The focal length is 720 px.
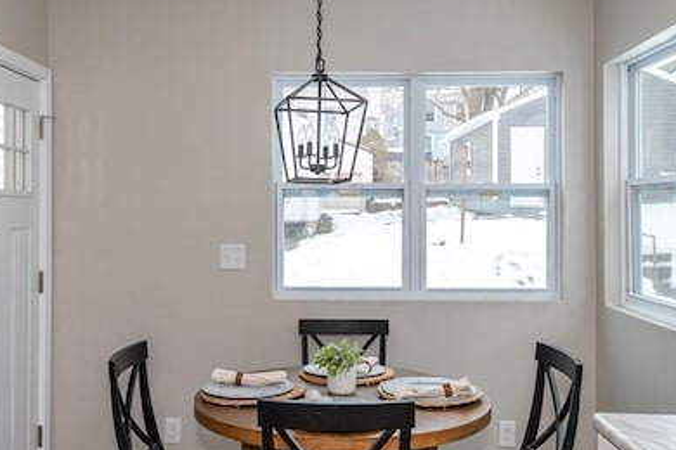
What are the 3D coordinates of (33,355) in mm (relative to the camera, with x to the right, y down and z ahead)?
(-1466, 631, 3413)

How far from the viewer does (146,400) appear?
2835 mm

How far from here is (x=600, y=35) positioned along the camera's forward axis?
350 cm

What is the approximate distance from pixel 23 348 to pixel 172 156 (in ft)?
3.77

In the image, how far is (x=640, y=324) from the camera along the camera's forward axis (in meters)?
3.09

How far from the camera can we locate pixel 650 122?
321cm

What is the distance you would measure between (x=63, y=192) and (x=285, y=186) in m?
1.11

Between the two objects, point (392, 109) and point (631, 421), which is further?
point (392, 109)

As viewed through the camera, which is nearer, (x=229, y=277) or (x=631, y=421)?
(x=631, y=421)

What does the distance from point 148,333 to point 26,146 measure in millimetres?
1069

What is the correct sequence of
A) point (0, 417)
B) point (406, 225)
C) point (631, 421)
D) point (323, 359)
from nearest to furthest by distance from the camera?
point (631, 421) → point (323, 359) → point (0, 417) → point (406, 225)

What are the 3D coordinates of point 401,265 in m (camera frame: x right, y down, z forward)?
(0.32, 0.21, 3.69)

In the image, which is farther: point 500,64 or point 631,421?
point 500,64

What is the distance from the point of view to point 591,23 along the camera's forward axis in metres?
3.58

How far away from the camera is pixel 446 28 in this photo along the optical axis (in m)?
3.59

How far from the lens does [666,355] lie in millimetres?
2855

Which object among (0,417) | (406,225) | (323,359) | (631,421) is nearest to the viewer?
(631,421)

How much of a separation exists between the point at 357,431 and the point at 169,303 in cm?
183

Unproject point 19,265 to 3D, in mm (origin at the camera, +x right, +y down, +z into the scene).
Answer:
(-1455, 187, 3241)

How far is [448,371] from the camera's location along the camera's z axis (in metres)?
3.56

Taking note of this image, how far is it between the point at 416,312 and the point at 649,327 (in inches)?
42.0

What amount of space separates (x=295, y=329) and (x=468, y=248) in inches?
38.6

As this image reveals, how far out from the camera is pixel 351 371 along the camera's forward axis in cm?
255
